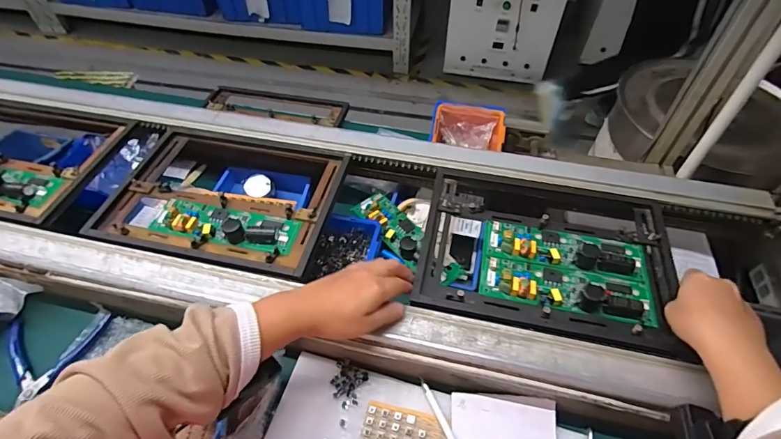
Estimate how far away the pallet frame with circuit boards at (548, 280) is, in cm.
53.8
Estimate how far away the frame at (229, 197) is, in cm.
58.6
